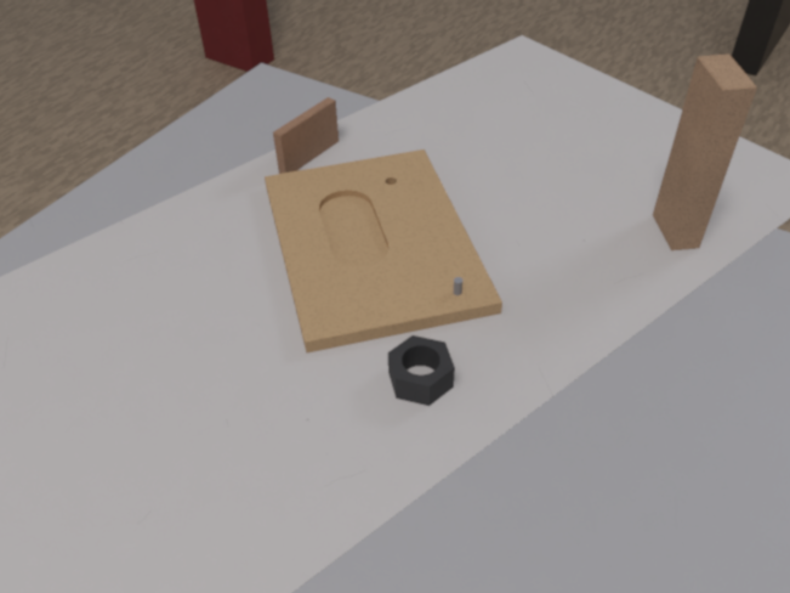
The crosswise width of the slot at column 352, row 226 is 3.6 cm.
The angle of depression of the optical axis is 44°.
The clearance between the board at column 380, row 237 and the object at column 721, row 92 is 12.0 cm.
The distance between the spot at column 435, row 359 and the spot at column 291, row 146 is 21.0 cm.
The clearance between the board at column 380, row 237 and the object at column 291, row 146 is 0.6 cm.
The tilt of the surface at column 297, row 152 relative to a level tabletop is 90°.
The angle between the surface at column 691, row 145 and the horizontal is 90°.
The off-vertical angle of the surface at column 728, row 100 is 0°.
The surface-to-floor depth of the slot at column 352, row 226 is 0.5 cm.
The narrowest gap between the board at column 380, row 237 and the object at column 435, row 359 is 1.7 cm.
